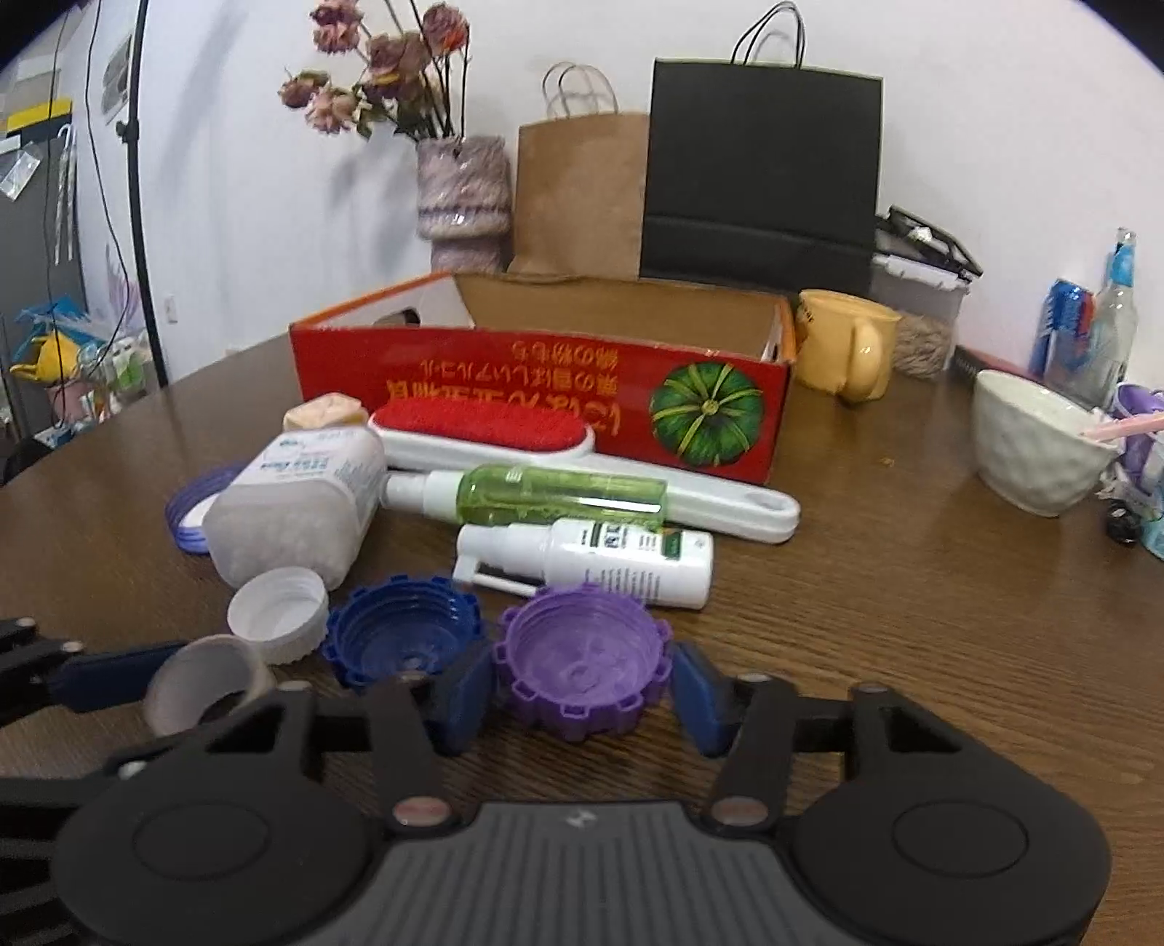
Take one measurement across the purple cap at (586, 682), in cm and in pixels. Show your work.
Physical size ~ 4.4 cm
Edges: (577, 586), (591, 735)
Size in pixels = sqrt((591 - 577)**2 + (735 - 586)**2) = 150 px
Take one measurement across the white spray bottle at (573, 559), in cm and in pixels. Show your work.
Physical size ~ 9.7 cm
Edges: (456, 549), (712, 571)
Size in pixels = sqrt((712 - 456)**2 + (571 - 549)**2) = 257 px
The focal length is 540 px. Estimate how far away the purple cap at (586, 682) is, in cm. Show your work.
Depth = focal length * physical size / size in pixels = 540 * 4.4 / 150 = 15.8 cm
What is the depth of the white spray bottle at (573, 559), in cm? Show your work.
Depth = focal length * physical size / size in pixels = 540 * 9.7 / 257 = 20.4 cm
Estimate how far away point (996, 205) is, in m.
0.409
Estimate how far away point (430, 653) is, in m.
0.174
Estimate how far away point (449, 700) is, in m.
0.101
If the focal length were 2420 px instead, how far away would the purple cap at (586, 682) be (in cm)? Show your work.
Depth = focal length * physical size / size in pixels = 2420 * 4.4 / 150 = 71.0 cm
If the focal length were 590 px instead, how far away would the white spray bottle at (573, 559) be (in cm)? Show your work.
Depth = focal length * physical size / size in pixels = 590 * 9.7 / 257 = 22.3 cm
